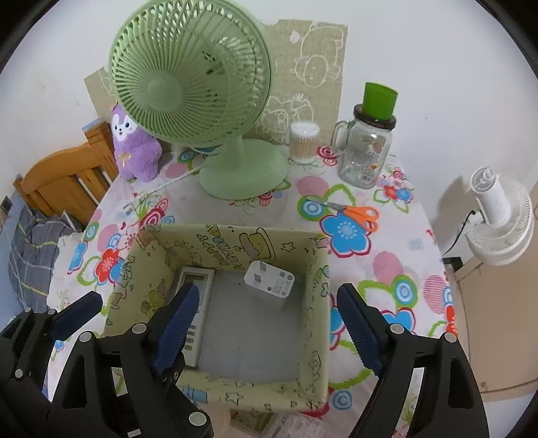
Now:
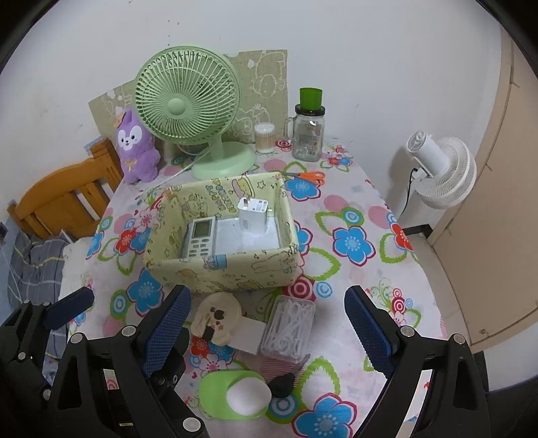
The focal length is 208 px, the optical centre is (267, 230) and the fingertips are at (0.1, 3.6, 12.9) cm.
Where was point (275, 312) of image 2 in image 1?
[273, 423]
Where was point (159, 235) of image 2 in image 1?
[126, 301]
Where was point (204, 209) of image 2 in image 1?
[198, 259]
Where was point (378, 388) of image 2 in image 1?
out of view
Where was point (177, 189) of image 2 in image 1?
[155, 230]
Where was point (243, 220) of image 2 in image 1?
[252, 295]
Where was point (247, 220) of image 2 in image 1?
[258, 297]
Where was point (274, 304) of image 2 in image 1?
[274, 414]
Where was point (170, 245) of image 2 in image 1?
[143, 314]
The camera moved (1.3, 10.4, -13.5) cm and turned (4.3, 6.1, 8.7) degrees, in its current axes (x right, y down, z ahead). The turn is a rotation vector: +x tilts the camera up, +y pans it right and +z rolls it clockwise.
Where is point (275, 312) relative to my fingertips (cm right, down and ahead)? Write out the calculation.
In image 1: (273, 423)
Lens distortion: too large to triangulate
Depth by eye ≈ 27.6 cm
Right of the camera ≈ 1.2 cm
Down from the camera ≈ 11.4 cm
From the fingertips = (right, down, depth) - fingertips = (1.2, 11.4, 27.6) - (0.1, 3.6, 12.9) = (1.1, 7.8, 14.7) cm
If I closed now, would that point be between the fingertips? no
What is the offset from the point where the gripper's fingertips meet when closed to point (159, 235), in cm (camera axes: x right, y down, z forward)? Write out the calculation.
In image 1: (126, 301)
Lens distortion: too large to triangulate
Depth by eye ≈ 27.2 cm
Right of the camera ≈ -15.7 cm
Down from the camera ≈ 0.6 cm
From the fingertips = (right, down, depth) - fingertips = (-15.7, 0.6, 27.2) - (0.1, 3.6, 12.9) = (-15.8, -3.0, 14.3) cm
If I closed now, would that point be between the fingertips? no
